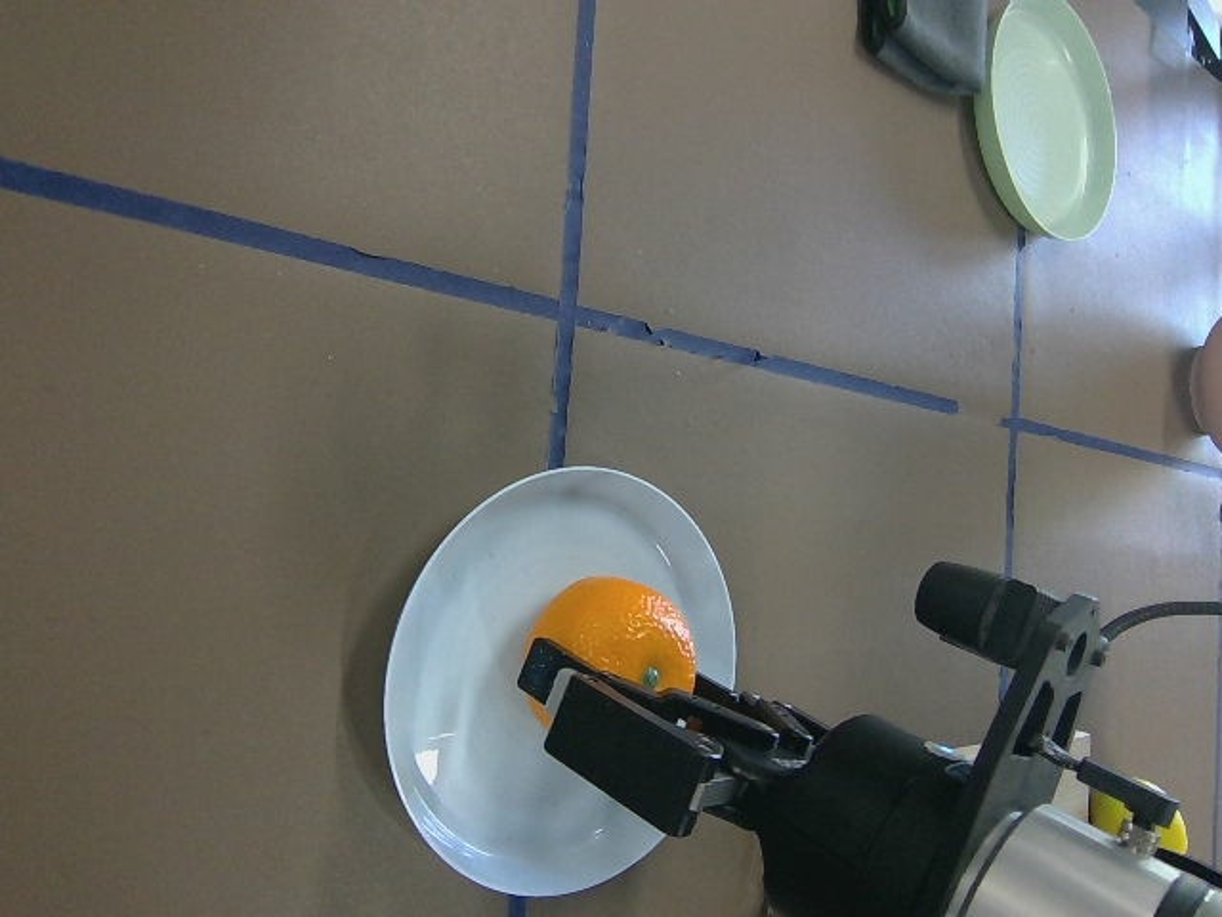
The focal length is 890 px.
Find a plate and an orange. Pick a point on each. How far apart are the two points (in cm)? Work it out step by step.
Plate: at (503, 810), depth ≈ 38.9 cm
Orange: at (613, 621), depth ≈ 37.1 cm
Offset in the image plane ≈ 9.9 cm
Depth offset = 38.9 - 37.1 = 1.8 cm
Total distance = √(offset in the image plane² + depth offset²) = √(9.9² + 1.8²) = 10.1 cm
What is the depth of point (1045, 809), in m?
0.264
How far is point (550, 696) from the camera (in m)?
0.309
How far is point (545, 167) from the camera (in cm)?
41.2
